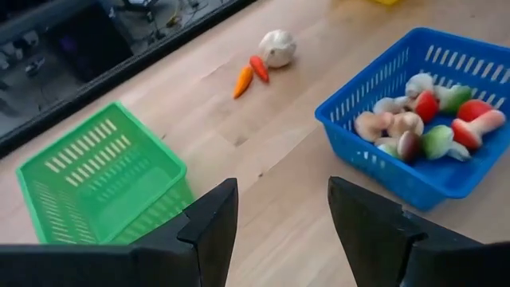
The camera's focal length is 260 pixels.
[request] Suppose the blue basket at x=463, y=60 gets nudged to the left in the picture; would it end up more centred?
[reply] yes
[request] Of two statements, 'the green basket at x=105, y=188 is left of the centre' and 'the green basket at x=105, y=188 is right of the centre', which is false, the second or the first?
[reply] the second
